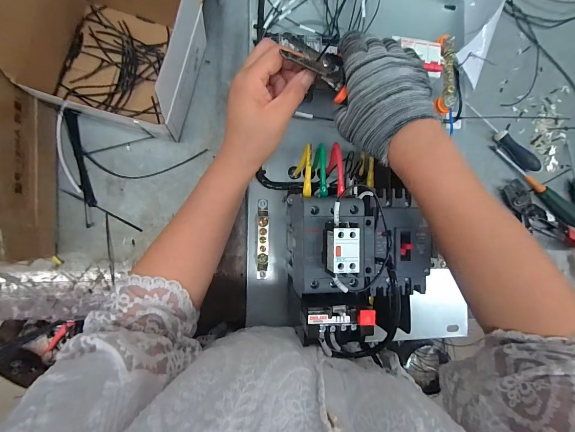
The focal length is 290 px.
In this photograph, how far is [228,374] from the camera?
198 mm

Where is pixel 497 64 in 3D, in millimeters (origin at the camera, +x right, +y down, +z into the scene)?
(338, -244, 472)

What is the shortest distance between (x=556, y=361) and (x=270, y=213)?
0.305 meters

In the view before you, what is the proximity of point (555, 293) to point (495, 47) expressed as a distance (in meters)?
0.413

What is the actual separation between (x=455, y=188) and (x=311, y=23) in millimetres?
320

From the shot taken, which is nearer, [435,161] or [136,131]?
[435,161]

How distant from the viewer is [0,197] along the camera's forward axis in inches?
10.94

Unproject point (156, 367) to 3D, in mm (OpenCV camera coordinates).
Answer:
(-109, 126, 247)

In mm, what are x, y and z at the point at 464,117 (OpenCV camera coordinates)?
(267, -149, 444)

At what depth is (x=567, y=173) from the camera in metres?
0.486

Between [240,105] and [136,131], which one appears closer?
[240,105]

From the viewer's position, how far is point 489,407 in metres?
0.242

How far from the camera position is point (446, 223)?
0.270m

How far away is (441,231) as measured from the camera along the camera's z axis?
275 mm

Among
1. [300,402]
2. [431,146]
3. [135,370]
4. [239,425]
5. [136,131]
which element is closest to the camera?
[239,425]

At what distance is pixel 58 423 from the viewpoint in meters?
0.187

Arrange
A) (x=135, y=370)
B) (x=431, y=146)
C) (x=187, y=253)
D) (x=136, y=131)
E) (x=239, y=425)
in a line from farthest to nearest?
1. (x=136, y=131)
2. (x=187, y=253)
3. (x=431, y=146)
4. (x=135, y=370)
5. (x=239, y=425)

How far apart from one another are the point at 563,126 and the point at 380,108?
0.433m

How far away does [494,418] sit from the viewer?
0.235 meters

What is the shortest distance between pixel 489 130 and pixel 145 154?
51.0 centimetres

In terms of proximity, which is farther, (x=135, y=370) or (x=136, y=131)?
(x=136, y=131)

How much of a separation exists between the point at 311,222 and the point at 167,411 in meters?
0.184

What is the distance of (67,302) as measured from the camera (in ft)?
1.198
